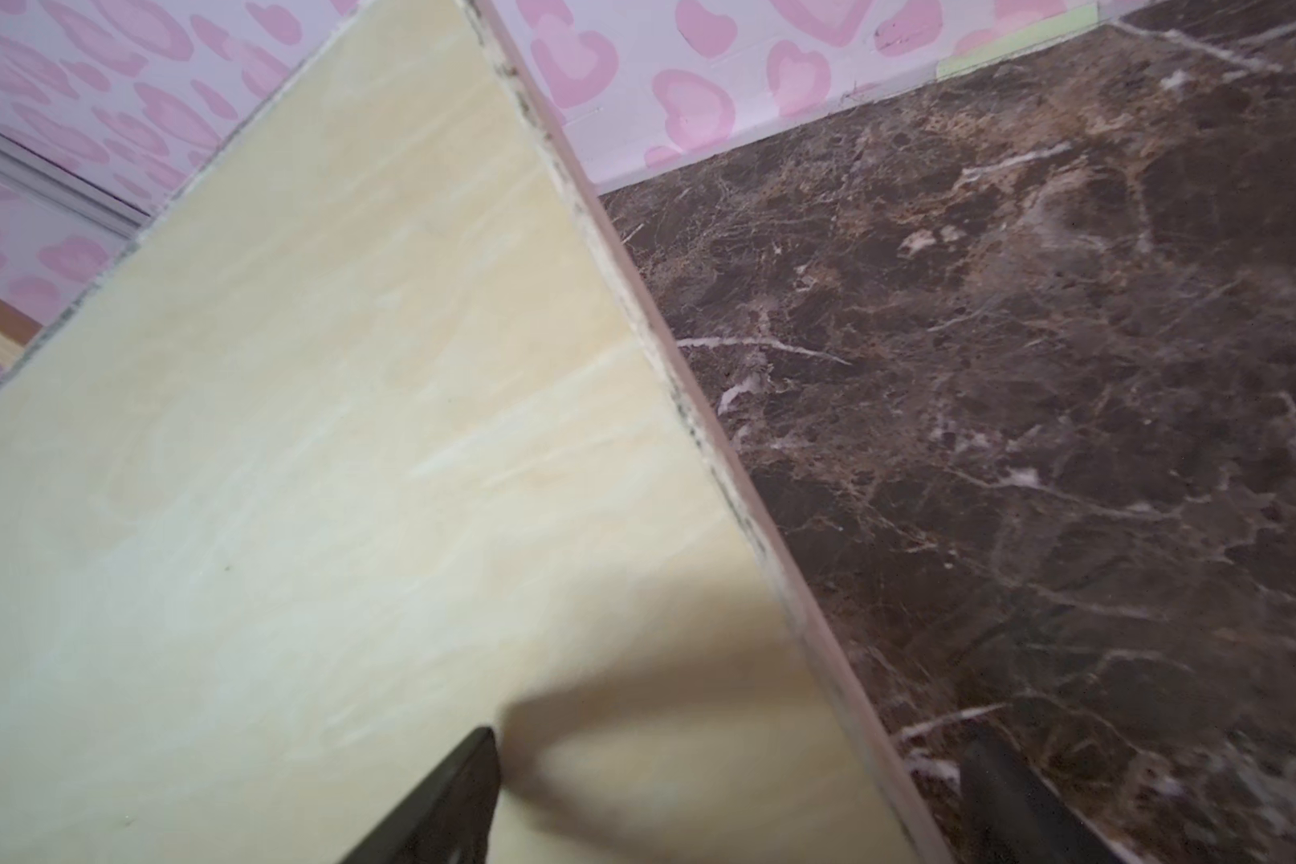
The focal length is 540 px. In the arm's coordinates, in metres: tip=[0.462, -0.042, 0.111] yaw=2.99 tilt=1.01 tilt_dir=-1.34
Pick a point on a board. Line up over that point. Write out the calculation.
Board: at (356, 498)
Where the gripper would land: (726, 698)
Error right in the picture ≈ -0.053 m
Error up in the picture ≈ 0.030 m
Picture right, in the arm's axes = (cos(yaw), sin(yaw)) = (cos(2.99), sin(2.99)) = (-0.989, 0.151)
Picture up, in the arm's axes = (-sin(yaw), cos(yaw)) = (-0.151, -0.989)
Move = error right * picture right + error up * picture up = -0.053 * (-0.989, 0.151) + 0.030 * (-0.151, -0.989) = (0.048, -0.038) m
New position = tip + move = (0.462, -0.042) + (0.048, -0.038) = (0.510, -0.080) m
Length of the move = sqrt(0.048^2 + (-0.038)^2) = 0.061 m
Lined up to begin with (within 0.02 m)? 0.061 >= 0.02, so no
